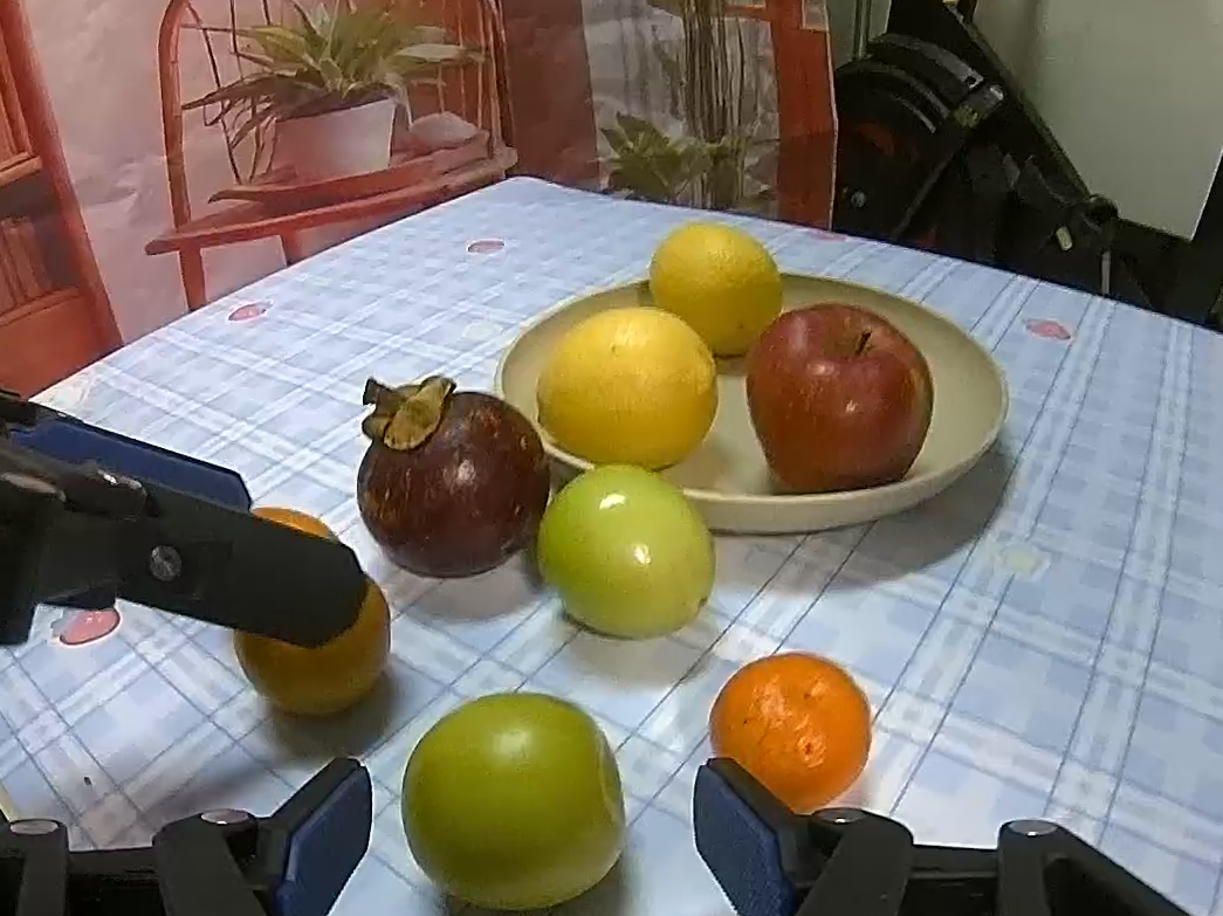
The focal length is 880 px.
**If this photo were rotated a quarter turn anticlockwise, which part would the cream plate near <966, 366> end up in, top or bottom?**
top

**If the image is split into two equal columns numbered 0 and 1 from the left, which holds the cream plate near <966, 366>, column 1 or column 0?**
column 1

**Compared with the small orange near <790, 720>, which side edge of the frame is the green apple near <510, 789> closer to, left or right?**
left

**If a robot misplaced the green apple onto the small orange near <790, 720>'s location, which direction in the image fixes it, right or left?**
left

